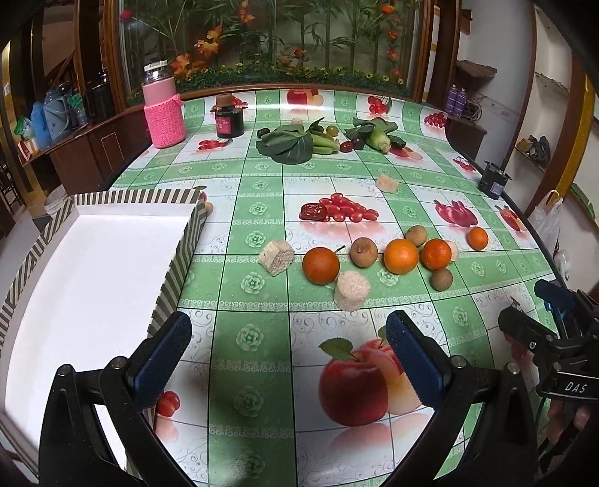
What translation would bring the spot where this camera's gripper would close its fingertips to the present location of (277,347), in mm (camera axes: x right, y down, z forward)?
(-7, 39, 27)

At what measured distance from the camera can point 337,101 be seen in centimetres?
49.0

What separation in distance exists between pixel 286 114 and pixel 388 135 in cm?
24.7

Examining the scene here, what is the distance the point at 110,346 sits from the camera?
0.14m

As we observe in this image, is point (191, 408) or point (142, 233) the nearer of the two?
point (191, 408)

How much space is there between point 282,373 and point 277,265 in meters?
0.09

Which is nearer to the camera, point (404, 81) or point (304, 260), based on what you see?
point (304, 260)

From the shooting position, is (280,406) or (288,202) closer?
(280,406)

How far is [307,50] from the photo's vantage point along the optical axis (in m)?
0.93

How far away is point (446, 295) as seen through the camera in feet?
0.61

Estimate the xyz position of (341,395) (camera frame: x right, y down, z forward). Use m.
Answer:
(0.037, 0.103, 0.132)

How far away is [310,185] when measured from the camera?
299mm

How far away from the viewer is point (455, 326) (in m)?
0.16

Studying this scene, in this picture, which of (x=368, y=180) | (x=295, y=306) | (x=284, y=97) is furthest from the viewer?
(x=284, y=97)

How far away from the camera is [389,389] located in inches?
5.21

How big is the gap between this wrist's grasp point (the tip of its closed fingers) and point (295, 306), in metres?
0.05

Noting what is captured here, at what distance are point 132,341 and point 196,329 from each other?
0.193 ft

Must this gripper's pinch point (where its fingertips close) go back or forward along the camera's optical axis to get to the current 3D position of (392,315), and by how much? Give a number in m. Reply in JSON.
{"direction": "back", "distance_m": 0.028}

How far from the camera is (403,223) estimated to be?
255 millimetres

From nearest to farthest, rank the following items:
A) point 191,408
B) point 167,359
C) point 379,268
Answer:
point 167,359, point 191,408, point 379,268

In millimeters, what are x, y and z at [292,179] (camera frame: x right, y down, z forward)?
(6, -90, 307)

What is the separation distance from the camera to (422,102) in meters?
1.19

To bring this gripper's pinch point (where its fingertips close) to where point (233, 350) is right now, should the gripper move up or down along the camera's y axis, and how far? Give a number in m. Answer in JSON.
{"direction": "down", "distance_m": 0.042}

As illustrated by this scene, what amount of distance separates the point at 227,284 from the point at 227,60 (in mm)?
1304

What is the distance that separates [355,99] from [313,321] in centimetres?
55.0

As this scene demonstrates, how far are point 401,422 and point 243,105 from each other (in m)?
0.64

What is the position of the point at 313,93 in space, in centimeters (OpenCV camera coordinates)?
(6.1, -37.3, 47.9)
